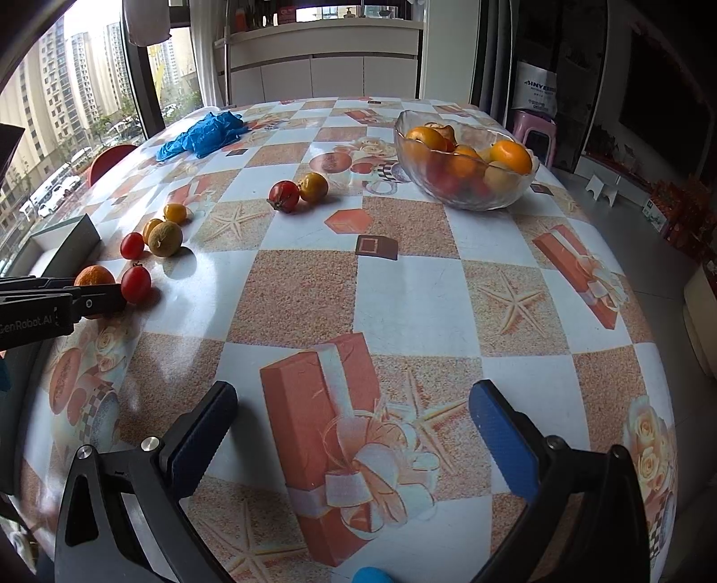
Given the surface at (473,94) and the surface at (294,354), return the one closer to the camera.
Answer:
The surface at (294,354)
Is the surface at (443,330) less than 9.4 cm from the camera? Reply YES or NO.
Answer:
NO
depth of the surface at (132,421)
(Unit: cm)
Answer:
9.9 cm
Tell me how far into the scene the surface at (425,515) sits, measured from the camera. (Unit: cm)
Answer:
8.2 cm
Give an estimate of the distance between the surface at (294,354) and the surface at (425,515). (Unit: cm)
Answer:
9.1 cm
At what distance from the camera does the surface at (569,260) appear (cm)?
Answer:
16.1 cm
